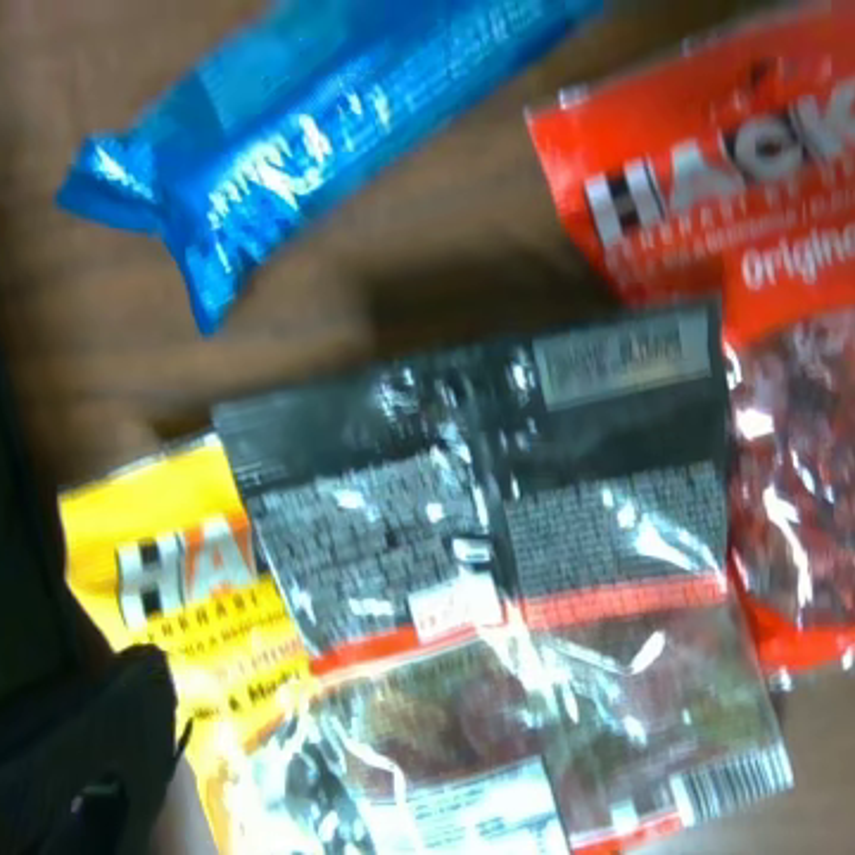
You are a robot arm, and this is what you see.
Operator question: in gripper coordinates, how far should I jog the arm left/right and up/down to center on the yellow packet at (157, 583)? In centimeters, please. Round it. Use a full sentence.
Aligning the claw with the yellow packet at (157, 583) in gripper coordinates takes 9 centimeters left and 5 centimeters down.
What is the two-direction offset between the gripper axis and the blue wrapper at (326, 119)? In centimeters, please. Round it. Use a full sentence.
The sideways and vertical offset from the gripper's axis to the blue wrapper at (326, 119) is 5 centimeters left and 6 centimeters up.
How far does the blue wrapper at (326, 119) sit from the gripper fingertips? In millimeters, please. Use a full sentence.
Right now, the blue wrapper at (326, 119) is 145 millimeters from the gripper tips.
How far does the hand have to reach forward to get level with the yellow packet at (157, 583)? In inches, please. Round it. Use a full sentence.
Measured along the approach axis, the fingertips are short of the yellow packet at (157, 583) by 4 inches.
